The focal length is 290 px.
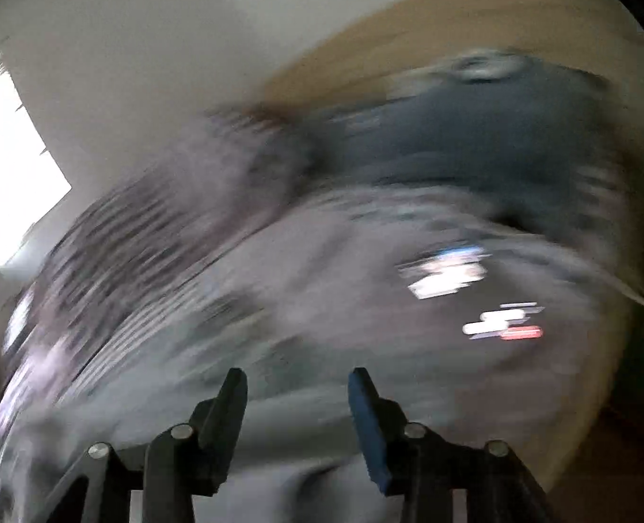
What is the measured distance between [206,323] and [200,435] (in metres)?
0.384

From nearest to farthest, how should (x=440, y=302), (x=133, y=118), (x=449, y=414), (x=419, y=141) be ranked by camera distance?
(x=449, y=414)
(x=440, y=302)
(x=419, y=141)
(x=133, y=118)

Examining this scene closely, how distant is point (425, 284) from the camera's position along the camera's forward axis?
0.293 meters

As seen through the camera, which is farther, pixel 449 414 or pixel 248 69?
pixel 248 69

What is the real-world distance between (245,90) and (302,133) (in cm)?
75.2

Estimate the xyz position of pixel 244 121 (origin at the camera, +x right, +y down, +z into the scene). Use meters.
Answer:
(-0.210, -0.404, 0.739)

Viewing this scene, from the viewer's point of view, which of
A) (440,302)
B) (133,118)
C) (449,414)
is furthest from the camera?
(133,118)

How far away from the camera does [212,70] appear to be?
1.155 meters

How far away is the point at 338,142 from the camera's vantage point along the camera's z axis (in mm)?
724

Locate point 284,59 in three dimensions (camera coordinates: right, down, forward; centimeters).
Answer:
(-13.6, -88.5, 103.6)

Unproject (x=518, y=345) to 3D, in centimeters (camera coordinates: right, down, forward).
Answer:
(16.4, 6.3, 19.2)

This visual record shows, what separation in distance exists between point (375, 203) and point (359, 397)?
460 mm

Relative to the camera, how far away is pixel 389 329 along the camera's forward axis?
0.268 metres

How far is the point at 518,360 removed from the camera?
0.184 m

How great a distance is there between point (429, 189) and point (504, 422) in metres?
0.370

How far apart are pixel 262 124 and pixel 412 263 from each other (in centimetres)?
63.0

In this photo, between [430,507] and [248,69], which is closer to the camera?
[430,507]

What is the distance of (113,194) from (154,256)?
0.423 metres

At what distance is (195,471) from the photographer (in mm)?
55

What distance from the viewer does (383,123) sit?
519 millimetres

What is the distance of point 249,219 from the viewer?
2.436 ft

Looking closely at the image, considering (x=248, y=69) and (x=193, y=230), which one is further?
(x=248, y=69)

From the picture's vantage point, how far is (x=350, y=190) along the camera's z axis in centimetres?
63.7
